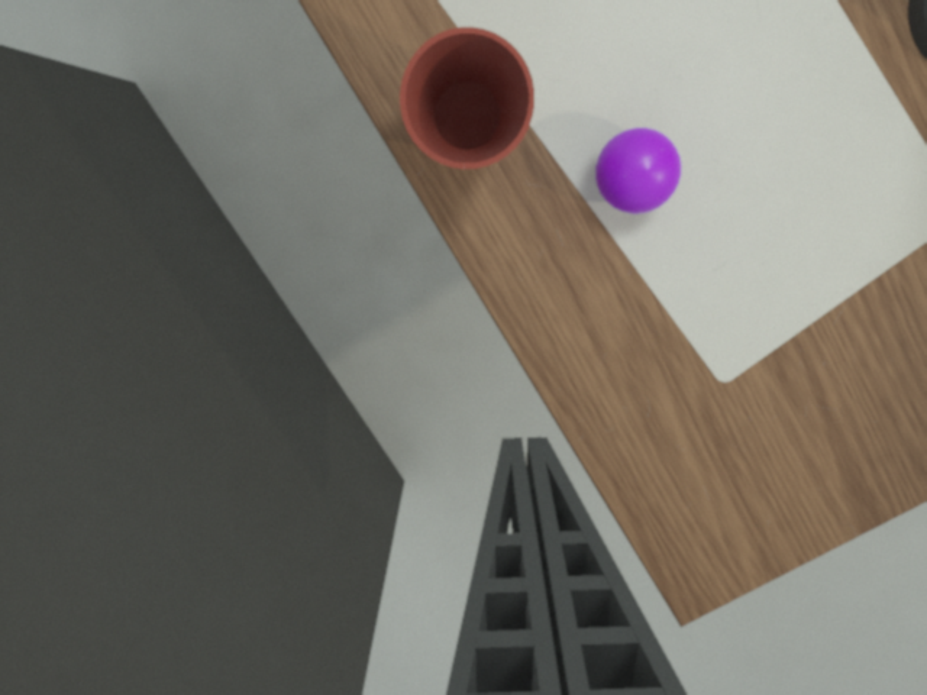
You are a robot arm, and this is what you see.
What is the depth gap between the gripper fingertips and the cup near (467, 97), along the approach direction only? 39.7cm
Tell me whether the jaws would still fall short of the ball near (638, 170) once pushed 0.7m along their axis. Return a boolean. false
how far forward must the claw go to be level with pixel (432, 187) 38.5cm
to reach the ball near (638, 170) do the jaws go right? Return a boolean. true
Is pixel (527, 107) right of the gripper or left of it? right
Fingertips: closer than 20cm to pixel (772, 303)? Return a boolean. false
